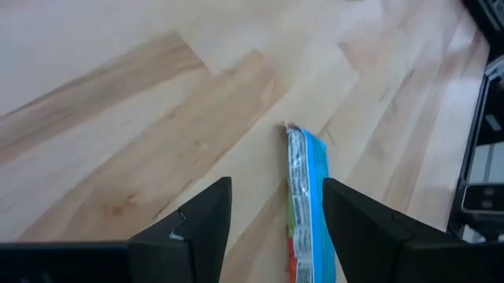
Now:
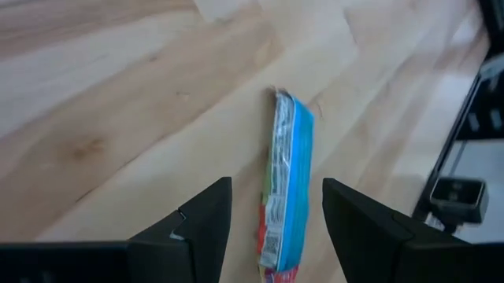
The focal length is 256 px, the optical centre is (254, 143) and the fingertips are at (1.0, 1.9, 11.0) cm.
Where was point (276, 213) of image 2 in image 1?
[303, 244]
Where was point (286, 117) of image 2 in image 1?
[299, 149]
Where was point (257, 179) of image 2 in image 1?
[281, 212]
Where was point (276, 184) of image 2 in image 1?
[299, 215]
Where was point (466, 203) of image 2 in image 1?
[502, 209]
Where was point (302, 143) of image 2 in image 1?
[318, 171]
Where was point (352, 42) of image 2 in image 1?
[351, 68]
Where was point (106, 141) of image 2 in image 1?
[139, 195]
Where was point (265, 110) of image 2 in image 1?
[278, 146]
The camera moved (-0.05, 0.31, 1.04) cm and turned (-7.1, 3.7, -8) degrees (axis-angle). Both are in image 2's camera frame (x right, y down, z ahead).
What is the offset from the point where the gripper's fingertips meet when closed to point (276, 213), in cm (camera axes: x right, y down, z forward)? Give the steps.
Same point in image 1: (303, 244)
Lens distortion: small
With the camera's turn undone = (303, 244) rotated by (7.1, -3.7, 8) degrees = (273, 213)
Parallax in x = 273 - 276 = -3 px, too small to triangulate
Estimated depth ≈ 15.5 cm
Right of the camera = (x - centre x) * depth / focal length = (276 - 254) * 15.5 / 256 = 1.3 cm
Down from the camera = (y - centre y) * depth / focal length = (213 - 143) * 15.5 / 256 = 4.2 cm
From the fingertips = (right, down, depth) - fingertips = (1.3, 4.2, 15.5) - (1.0, 1.9, 11.0) = (0.3, 2.3, 4.5) cm
If I closed now, would that point be between the fingertips? no
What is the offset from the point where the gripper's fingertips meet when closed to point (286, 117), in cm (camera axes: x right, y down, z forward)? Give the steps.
Same point in image 1: (299, 149)
Lens distortion: small
With the camera's turn undone = (299, 149) rotated by (7.1, -3.7, 8) degrees = (283, 122)
Parallax in y = 122 - 117 = 5 px, too small to triangulate
Estimated depth ≈ 17.0 cm
Right of the camera = (x - centre x) * depth / focal length = (286 - 254) * 17.0 / 256 = 2.1 cm
Down from the camera = (y - centre y) * depth / focal length = (117 - 143) * 17.0 / 256 = -1.7 cm
From the fingertips = (right, down, depth) - fingertips = (2.1, -1.7, 17.0) - (1.0, 1.9, 11.0) = (1.1, -3.6, 6.0) cm
If I closed now, would that point be between the fingertips? no
